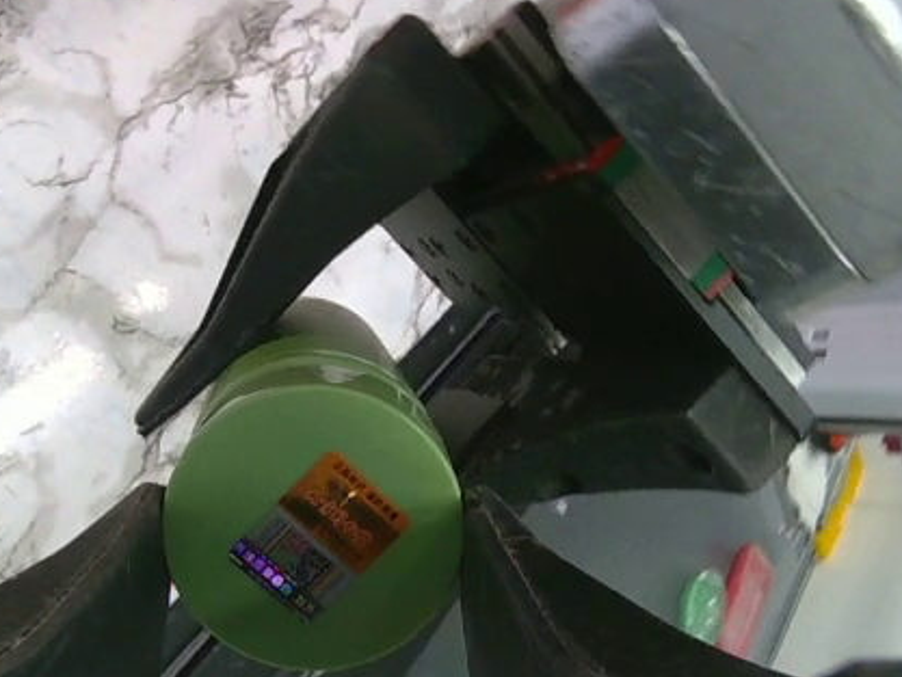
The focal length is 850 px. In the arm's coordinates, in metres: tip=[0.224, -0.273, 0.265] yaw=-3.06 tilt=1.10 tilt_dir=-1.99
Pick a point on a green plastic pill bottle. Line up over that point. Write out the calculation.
Green plastic pill bottle: pixel (312, 496)
Where the gripper would land: (317, 499)
Gap right in the picture ≈ -0.011 m
Gap up in the picture ≈ 0.002 m
Picture right, in the arm's axes = (cos(yaw), sin(yaw)) = (cos(-3.06), sin(-3.06)) = (-0.997, -0.082)
Picture up, in the arm's axes = (-sin(yaw), cos(yaw)) = (0.082, -0.997)
Move = gap right * picture right + gap up * picture up = -0.011 * (-0.997, -0.082) + 0.002 * (0.082, -0.997) = (0.011, -0.001) m
Target = tip + move = (0.224, -0.273) + (0.011, -0.001) = (0.235, -0.274) m
Length of the move = sqrt(0.011^2 + (-0.001)^2) = 0.011 m
Lined up to begin with (within 0.02 m)? 0.011 < 0.02, so yes
